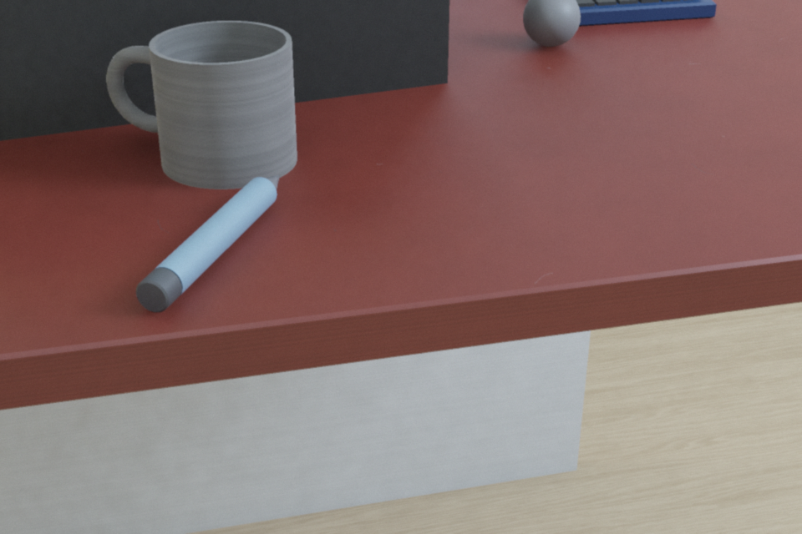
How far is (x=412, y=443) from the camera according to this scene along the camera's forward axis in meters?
1.779

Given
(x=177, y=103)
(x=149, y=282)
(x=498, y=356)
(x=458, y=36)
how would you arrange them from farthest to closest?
(x=498, y=356), (x=458, y=36), (x=177, y=103), (x=149, y=282)

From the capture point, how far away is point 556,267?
574mm

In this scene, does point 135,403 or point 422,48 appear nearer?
point 422,48

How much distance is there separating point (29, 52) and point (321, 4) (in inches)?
7.42

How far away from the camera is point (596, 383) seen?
2112 mm

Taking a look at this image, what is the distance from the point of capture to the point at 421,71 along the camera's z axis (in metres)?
0.800

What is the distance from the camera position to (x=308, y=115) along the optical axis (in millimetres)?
756

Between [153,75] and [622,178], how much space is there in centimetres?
27.9

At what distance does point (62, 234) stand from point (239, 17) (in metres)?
0.209

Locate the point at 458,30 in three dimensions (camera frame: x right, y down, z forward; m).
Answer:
(0.047, -0.193, 0.921)

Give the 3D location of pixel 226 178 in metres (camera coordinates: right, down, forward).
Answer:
(-0.100, -0.051, 0.651)

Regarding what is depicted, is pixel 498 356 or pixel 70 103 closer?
pixel 70 103

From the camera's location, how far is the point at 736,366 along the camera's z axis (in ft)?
7.094

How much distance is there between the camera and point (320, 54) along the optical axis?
2.516 ft

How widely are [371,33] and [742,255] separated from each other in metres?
0.312

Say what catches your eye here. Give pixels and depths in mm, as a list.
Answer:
- ball (551, 21): 856 mm

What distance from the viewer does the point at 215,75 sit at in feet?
2.037
